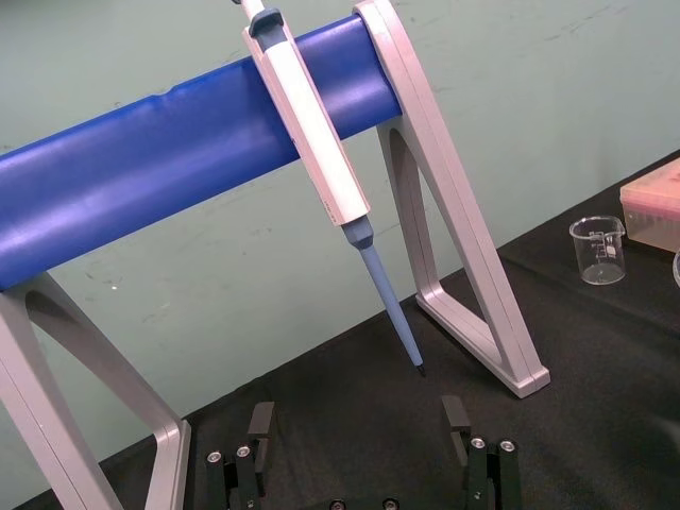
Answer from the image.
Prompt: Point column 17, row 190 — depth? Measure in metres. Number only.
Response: 0.243

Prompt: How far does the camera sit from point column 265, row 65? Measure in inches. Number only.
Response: 8.9

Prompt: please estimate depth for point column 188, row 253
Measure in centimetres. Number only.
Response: 64.0

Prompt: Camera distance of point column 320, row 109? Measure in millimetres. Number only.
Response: 226

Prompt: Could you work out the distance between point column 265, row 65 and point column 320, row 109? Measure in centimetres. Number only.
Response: 3.8

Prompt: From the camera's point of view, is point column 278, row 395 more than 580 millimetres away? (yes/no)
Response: No.

